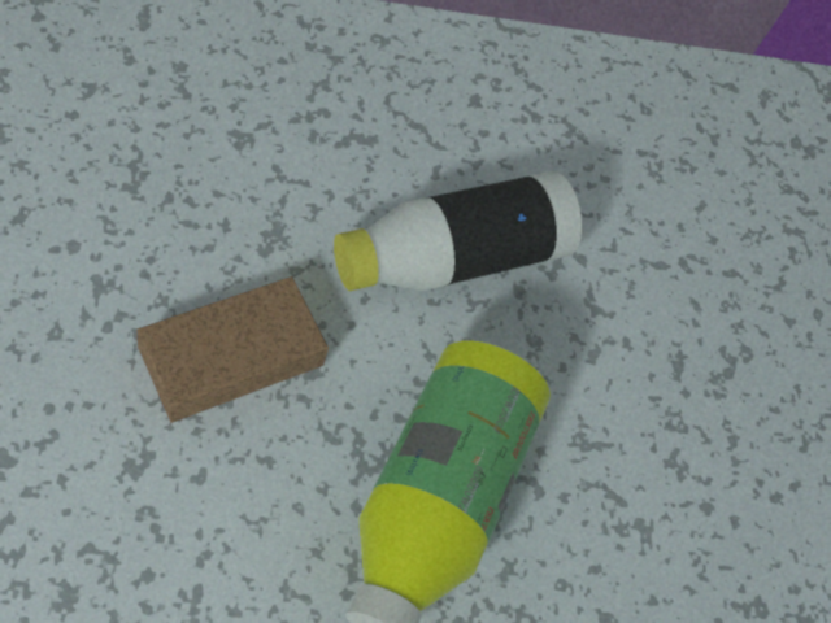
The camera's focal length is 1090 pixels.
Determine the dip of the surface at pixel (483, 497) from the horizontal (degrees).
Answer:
35
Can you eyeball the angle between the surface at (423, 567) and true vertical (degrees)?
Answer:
56
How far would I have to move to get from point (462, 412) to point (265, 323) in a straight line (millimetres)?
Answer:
109
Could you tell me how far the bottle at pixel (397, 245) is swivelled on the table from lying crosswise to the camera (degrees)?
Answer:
21
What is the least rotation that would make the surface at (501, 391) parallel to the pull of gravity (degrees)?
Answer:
82
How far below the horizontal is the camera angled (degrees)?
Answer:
59
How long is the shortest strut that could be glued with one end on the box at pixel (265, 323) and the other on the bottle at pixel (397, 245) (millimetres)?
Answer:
25
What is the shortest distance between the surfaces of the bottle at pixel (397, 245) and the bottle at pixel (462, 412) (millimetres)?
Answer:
40
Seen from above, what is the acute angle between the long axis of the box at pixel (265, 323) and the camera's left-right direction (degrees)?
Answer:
27
